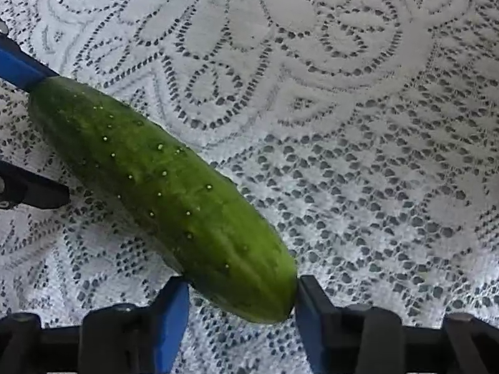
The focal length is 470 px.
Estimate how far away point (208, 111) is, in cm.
21.4
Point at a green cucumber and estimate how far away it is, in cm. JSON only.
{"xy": [213, 238], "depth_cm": 13.2}
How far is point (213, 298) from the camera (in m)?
0.14
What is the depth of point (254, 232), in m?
0.13
